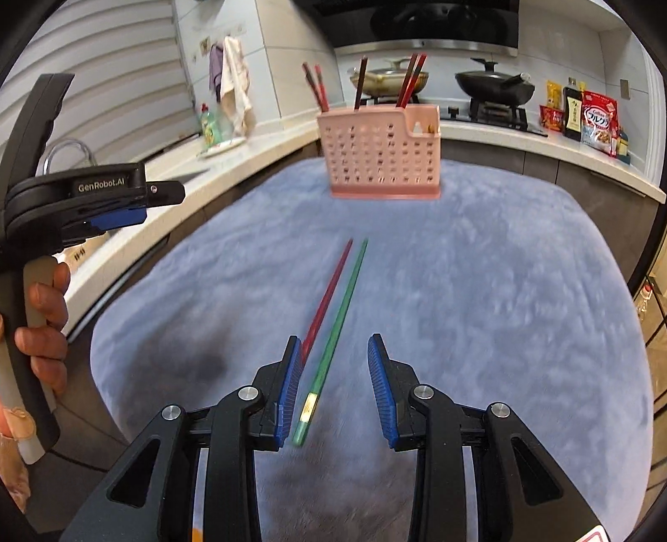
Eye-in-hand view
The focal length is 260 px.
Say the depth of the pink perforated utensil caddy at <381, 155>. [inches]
Roughly 14.0 in.
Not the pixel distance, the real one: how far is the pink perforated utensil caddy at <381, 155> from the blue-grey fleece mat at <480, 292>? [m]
Estimated: 0.243 m.
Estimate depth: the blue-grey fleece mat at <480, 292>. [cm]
Estimated at 22.4 cm.
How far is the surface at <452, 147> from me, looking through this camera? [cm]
64.9 cm from the camera.
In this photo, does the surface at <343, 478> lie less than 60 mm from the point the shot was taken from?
no
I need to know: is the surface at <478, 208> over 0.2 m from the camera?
yes
